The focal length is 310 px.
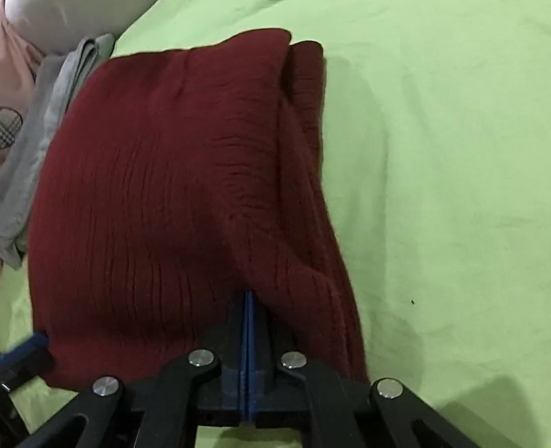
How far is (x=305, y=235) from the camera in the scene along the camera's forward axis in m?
0.116

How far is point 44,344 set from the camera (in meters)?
0.130

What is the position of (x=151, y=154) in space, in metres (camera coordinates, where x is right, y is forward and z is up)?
(-0.058, 0.134, 0.033)

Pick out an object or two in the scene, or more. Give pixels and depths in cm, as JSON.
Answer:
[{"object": "sweater", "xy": [308, 151], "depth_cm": 13.7}, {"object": "folded grey cloth", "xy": [38, 151], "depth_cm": 41.1}]

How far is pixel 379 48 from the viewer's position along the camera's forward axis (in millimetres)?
161

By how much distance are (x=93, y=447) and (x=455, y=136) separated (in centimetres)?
15.8

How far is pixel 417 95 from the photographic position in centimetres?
13.4

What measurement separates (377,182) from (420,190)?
21mm

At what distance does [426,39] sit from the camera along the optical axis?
14.0 centimetres

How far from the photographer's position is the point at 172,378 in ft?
0.217

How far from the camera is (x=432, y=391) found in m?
0.082

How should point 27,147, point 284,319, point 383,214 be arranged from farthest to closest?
point 27,147 → point 383,214 → point 284,319

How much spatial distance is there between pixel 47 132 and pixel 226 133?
19.28 inches

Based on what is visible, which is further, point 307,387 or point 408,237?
point 408,237

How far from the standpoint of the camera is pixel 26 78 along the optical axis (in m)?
0.487

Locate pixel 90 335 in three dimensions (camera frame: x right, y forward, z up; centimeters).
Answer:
(-8.7, 12.1, -5.4)

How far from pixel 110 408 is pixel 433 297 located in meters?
0.104

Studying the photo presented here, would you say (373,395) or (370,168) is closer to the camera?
(373,395)
